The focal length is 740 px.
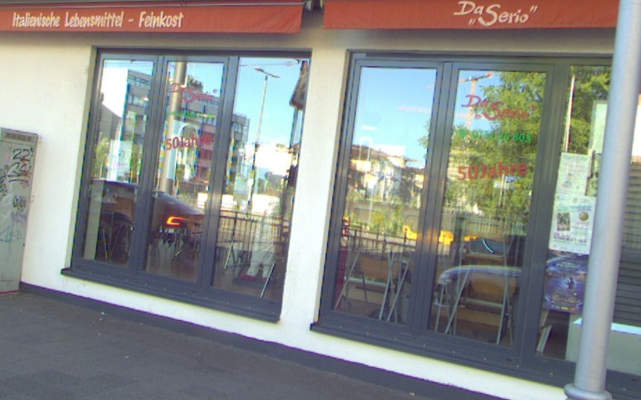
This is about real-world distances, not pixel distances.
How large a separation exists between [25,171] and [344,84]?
12.6 ft

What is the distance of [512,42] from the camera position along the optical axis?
586 centimetres

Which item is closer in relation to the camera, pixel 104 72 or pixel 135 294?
pixel 135 294

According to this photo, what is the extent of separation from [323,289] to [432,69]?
2.04 m

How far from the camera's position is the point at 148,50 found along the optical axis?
752cm

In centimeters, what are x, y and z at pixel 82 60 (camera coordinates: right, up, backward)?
(-257, 145, -781)

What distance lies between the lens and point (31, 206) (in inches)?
316

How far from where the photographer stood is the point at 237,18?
257 inches

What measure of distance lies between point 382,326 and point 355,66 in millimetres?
2164

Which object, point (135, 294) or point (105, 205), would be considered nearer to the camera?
point (135, 294)

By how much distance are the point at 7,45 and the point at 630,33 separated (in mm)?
7838

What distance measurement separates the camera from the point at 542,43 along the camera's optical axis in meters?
5.77

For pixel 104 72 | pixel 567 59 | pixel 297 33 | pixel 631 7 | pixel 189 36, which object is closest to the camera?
pixel 631 7

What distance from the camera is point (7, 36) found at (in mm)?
8365

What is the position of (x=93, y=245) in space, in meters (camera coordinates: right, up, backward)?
(-2.52, -0.48, -8.04)

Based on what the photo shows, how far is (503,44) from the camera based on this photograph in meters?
5.88

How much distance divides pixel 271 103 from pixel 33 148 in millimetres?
9395

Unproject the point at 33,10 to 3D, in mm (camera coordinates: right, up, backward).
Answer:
(-3056, 1949, -7680)

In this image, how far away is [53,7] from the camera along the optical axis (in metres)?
7.45

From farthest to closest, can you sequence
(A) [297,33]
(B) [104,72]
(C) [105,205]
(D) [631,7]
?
(C) [105,205], (B) [104,72], (A) [297,33], (D) [631,7]

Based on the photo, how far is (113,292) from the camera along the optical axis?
7.45m

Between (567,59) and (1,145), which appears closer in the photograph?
(567,59)

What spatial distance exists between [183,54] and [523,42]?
10.8 ft
